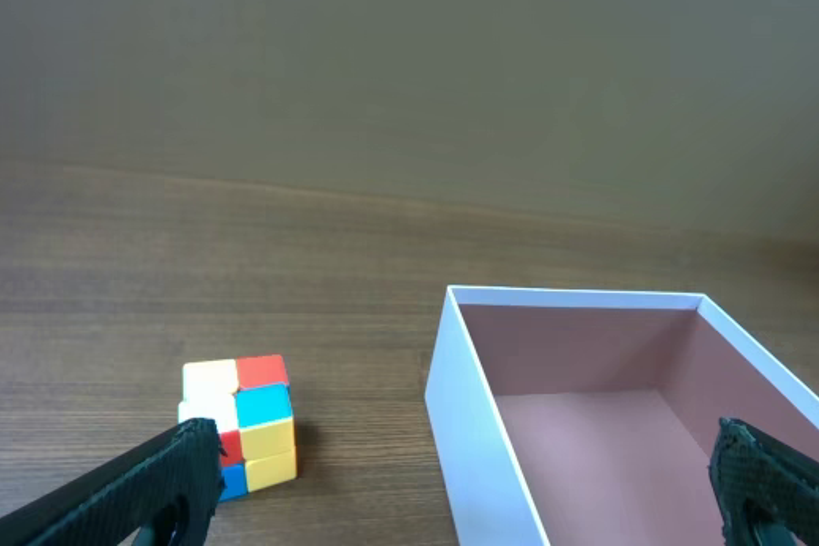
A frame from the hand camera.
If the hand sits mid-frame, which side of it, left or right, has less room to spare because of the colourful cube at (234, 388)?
left
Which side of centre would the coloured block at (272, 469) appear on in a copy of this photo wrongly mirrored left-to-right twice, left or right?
left
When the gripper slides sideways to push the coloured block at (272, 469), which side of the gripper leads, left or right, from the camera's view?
left
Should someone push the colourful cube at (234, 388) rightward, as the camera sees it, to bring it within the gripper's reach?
yes
